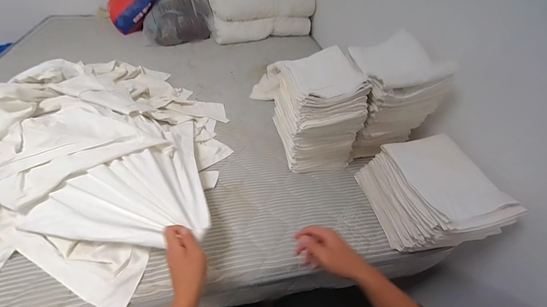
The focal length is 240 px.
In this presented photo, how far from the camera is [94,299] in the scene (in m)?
0.51

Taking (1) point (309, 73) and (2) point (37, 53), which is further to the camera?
(2) point (37, 53)

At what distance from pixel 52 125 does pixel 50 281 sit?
40.0 centimetres

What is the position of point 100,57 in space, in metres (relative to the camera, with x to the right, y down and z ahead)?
(-0.913, -0.504, 1.281)

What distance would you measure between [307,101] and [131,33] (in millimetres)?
1363

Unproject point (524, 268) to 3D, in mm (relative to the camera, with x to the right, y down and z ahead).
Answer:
(679, 312, 658)

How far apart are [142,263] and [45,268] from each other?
0.695ft

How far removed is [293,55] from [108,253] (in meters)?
1.26

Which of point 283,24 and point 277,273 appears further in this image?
point 283,24

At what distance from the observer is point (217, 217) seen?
0.67m

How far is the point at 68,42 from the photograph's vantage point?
131.5cm

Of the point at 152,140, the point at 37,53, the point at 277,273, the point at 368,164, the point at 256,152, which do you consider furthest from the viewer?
the point at 37,53

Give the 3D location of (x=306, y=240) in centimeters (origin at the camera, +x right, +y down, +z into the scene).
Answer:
(6.7, 17.6, 49.1)

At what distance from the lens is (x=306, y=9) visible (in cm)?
151.9

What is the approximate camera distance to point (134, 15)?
1388mm

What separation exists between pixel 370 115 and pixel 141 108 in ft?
2.50

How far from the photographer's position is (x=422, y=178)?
0.66 meters

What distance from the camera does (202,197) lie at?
2.030ft

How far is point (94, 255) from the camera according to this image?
564mm

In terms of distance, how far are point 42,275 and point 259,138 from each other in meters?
0.70

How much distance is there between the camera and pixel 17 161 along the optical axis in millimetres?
584

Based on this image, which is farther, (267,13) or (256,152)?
(267,13)

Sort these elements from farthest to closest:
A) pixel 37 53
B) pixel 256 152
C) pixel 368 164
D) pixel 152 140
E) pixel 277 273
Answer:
pixel 37 53 > pixel 256 152 > pixel 368 164 > pixel 152 140 > pixel 277 273
